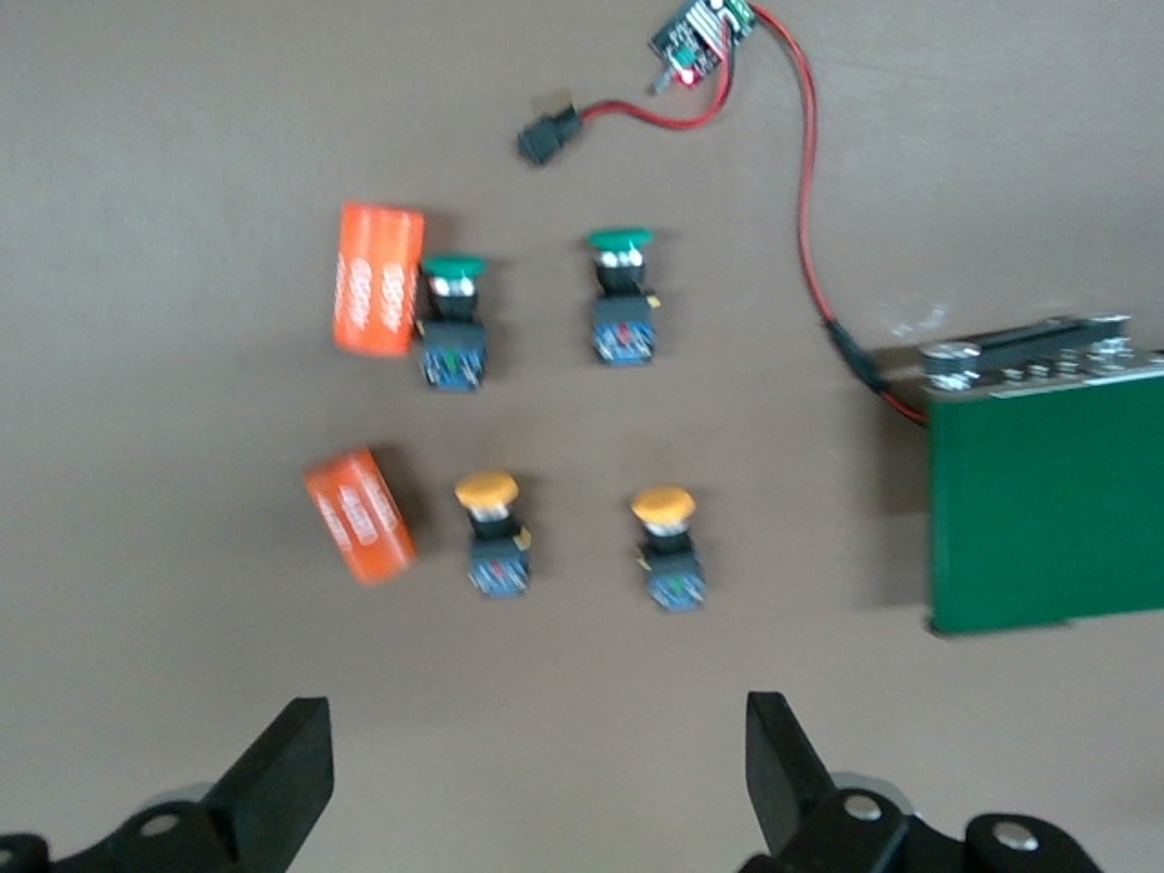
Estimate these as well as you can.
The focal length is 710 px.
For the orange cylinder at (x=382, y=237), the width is 4.5 centimeters.
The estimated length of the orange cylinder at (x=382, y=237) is 8.3 centimeters.
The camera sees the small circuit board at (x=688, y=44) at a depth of 38.8 centimeters.
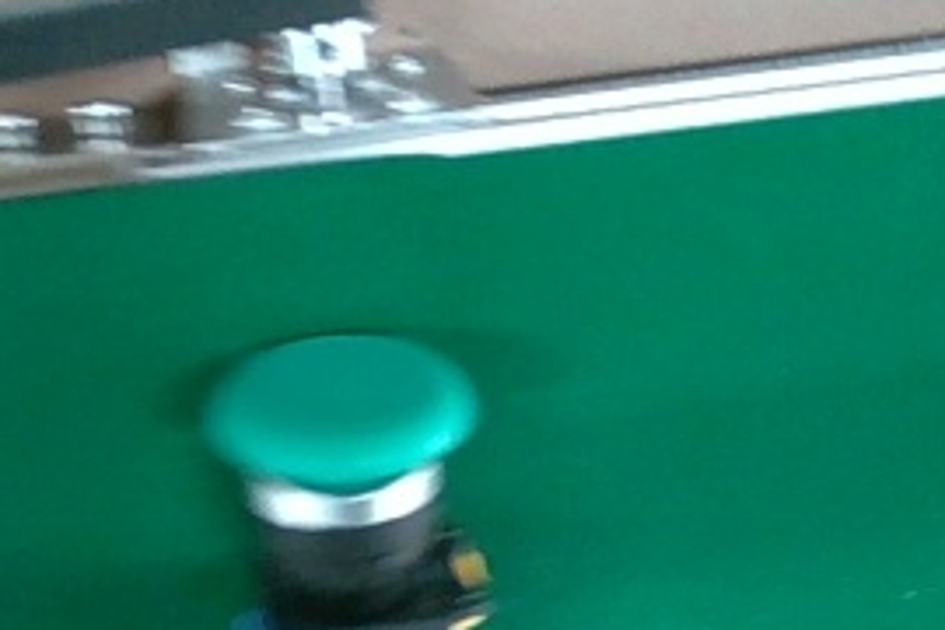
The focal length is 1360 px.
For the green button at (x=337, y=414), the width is 2.5 centimeters.
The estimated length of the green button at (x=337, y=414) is 4.3 centimeters.
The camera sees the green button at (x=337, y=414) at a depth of 21.6 centimeters.
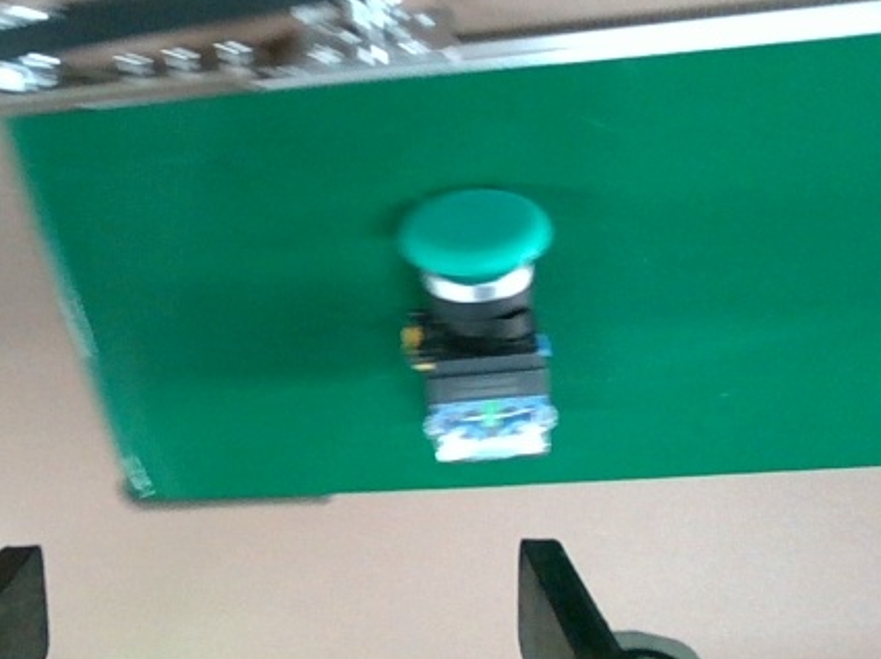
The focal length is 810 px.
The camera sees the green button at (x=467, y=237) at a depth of 22.0 centimeters.
